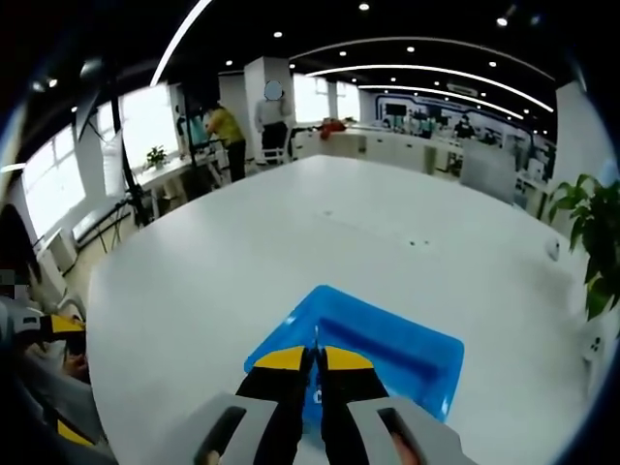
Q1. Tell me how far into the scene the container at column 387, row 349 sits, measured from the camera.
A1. About 19 cm

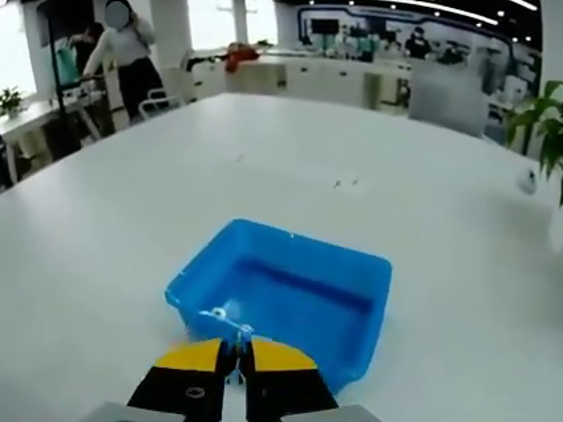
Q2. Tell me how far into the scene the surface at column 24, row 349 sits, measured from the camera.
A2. About 17 cm

